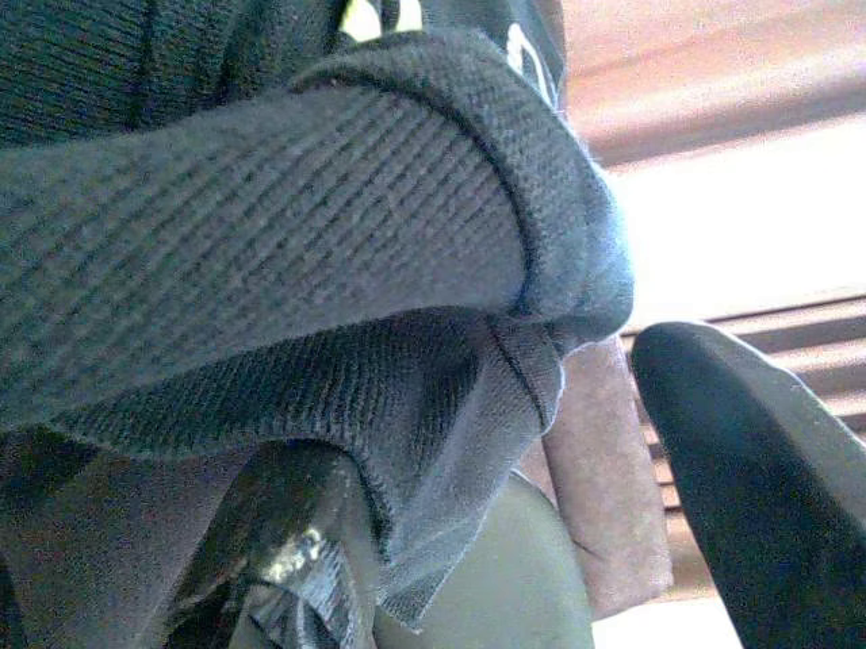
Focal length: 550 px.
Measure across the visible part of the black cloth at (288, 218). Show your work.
True size ≈ 5.5 cm
Endpoints: (172, 461), (373, 42)
Apparent size = √((373 − 172)² + (461 − 42)²) = 465 px
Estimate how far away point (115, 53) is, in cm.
6.7
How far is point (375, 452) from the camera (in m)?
0.07
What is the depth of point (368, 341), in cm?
7.7
